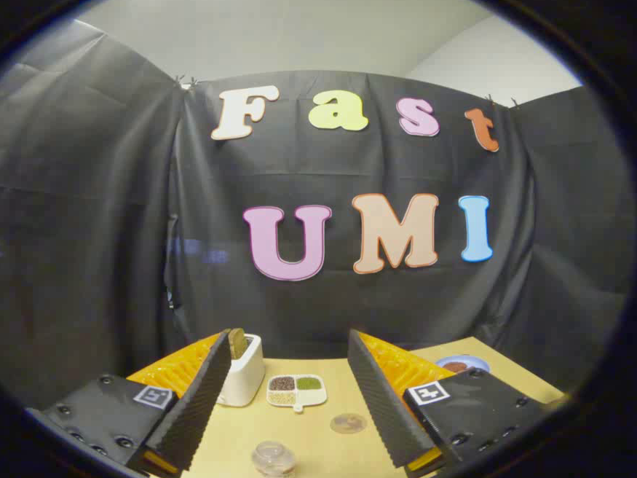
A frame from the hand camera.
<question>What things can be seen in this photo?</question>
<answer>There is a white toaster, a divided white dish of small grains, a blue plate, a small clear container, a flat round item, and colourful letters on a black curtain.</answer>
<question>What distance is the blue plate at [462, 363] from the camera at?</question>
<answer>0.558 meters</answer>
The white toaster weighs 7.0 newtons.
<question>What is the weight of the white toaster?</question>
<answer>7.0 newtons</answer>
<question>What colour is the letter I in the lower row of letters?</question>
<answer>The letter I is blue.</answer>
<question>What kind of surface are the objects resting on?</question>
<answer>A light wooden-looking tabletop</answer>
